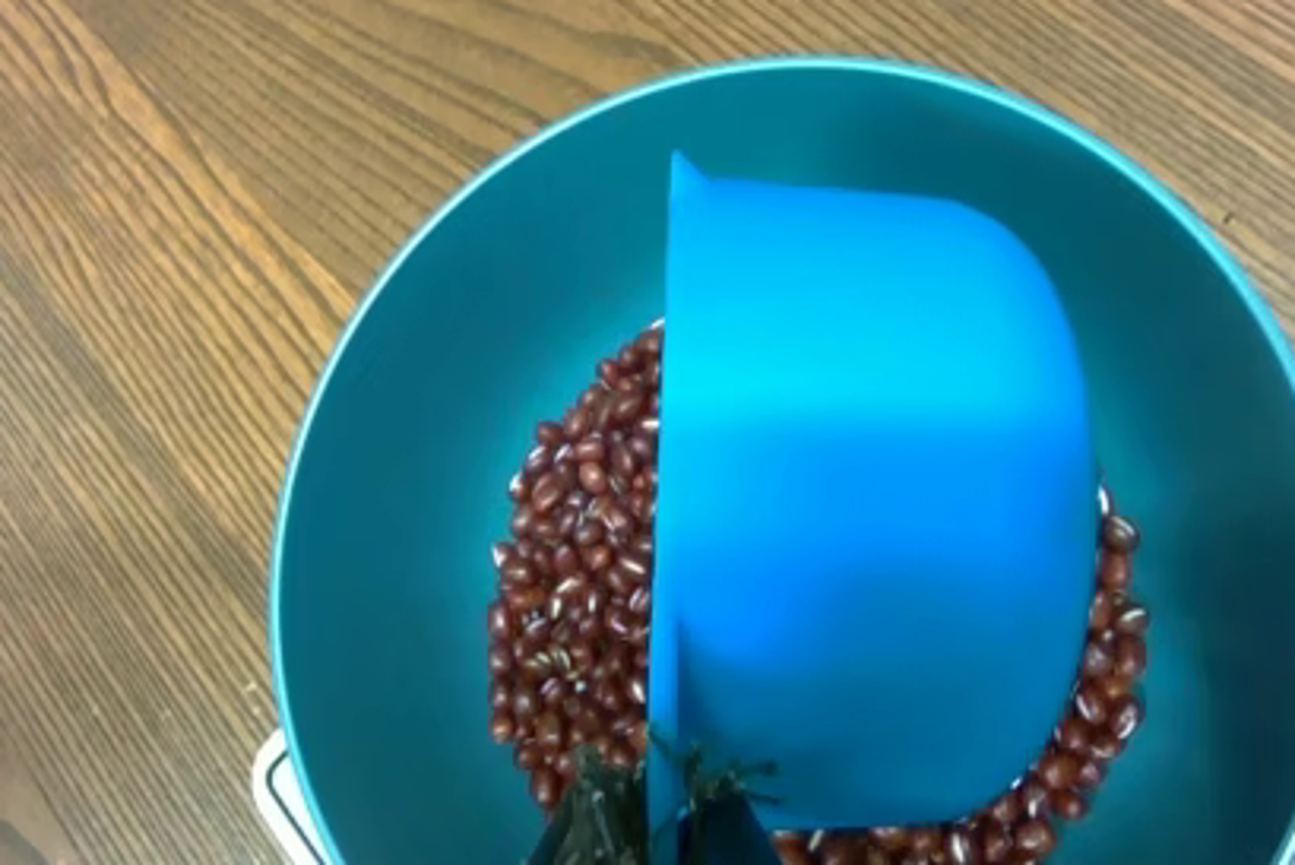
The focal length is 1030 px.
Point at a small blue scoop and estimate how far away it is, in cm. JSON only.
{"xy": [875, 521], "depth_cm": 10.0}
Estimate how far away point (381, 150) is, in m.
0.318
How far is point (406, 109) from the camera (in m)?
0.319
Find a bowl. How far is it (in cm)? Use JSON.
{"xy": [517, 289], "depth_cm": 20.9}
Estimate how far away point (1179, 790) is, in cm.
16.8
